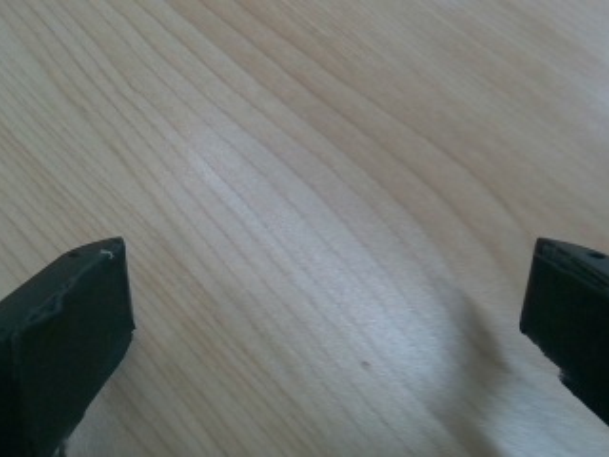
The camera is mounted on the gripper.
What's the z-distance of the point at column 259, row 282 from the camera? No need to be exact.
0.11 m
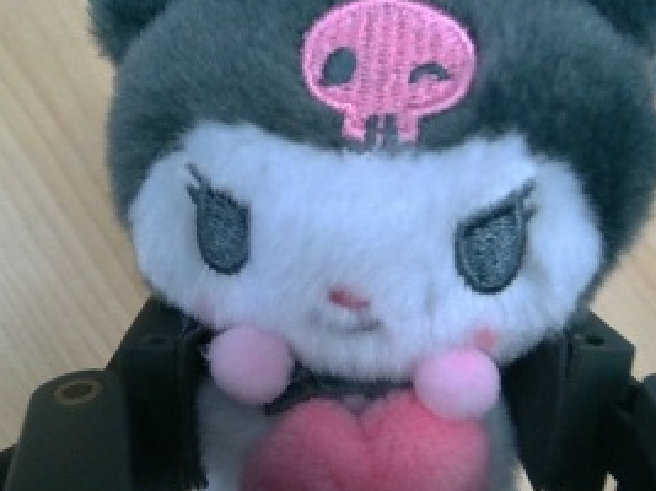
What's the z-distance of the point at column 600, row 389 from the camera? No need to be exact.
0.07 m
